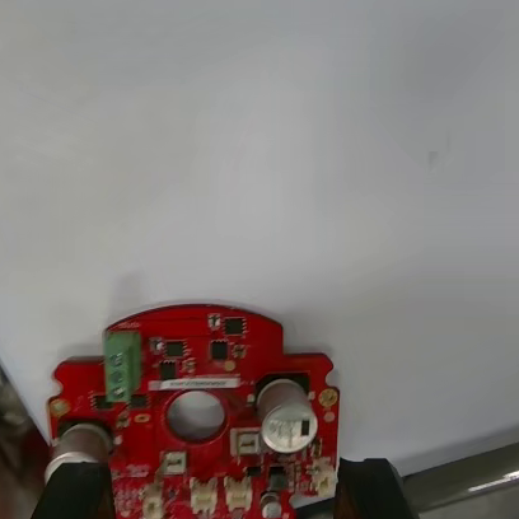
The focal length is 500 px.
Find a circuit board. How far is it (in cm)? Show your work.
Location: (188, 374)
Opposite edges: (50, 430), (337, 430)
Size in pixels = 337 - 50 = 287 px
True size: about 9.1 cm
Depth = focal length * true size / size in pixels = 500 * 9.1 / 287 = 15.9 cm
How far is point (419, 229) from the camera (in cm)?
14.6
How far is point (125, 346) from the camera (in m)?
0.145
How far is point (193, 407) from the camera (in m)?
0.158
